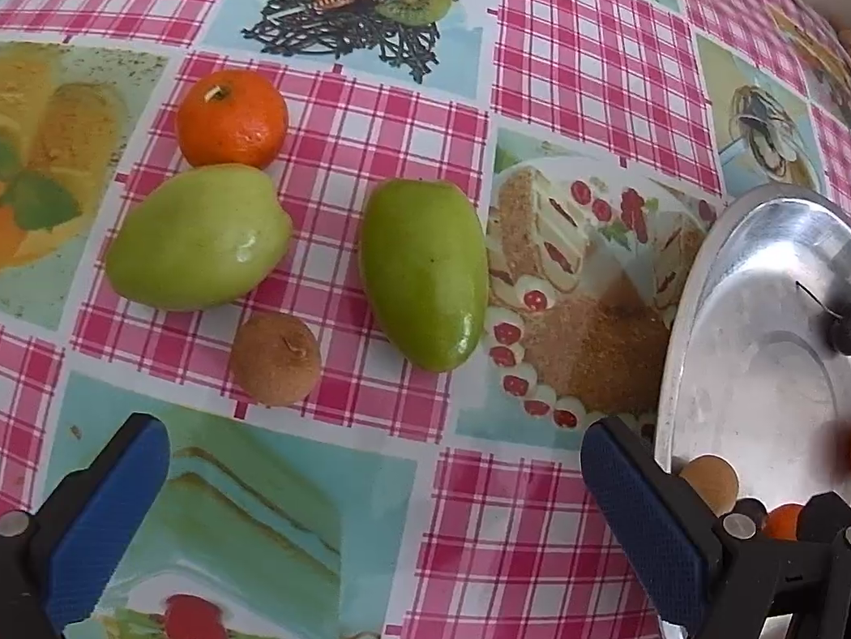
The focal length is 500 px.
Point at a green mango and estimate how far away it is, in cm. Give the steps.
Position in the image: (423, 259)
Opposite edges: (423, 182), (423, 368)
Size in the image = 368 - 182 = 186 px
Physical size ≈ 5.1 cm
Distance from the camera = focal length × physical size / size in the image = 500 × 5.1 / 186 = 13.7 cm
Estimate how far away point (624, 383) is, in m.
0.160
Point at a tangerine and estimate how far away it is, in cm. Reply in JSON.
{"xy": [233, 116], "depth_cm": 14.0}
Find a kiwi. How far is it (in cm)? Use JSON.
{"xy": [413, 6], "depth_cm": 20.0}
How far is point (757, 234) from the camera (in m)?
0.168
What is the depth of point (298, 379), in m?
0.128
